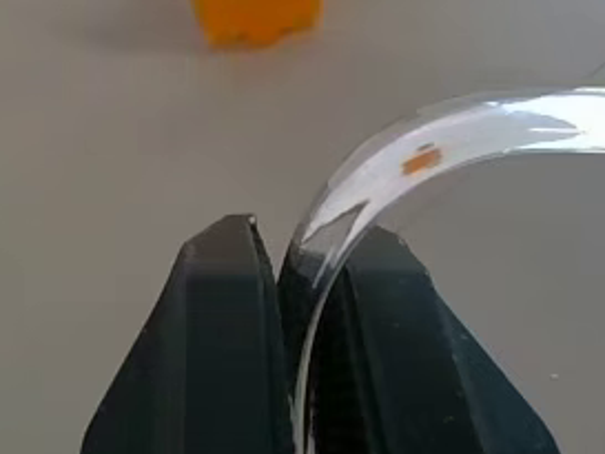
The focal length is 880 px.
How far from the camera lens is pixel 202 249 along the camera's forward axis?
0.081m

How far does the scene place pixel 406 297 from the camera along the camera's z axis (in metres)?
0.077

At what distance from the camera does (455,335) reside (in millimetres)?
75

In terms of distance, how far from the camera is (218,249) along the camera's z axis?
8.1 cm

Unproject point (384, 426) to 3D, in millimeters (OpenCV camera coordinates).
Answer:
(6, 14, 66)

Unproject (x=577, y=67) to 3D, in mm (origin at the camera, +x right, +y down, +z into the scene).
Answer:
(98, -58, 327)

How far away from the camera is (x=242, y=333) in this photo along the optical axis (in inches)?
2.80

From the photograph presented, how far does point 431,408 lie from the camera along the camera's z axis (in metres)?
0.068

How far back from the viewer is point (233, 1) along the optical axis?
1.313 ft

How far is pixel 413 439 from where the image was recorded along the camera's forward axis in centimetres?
6.5

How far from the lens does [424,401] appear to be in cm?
6.8
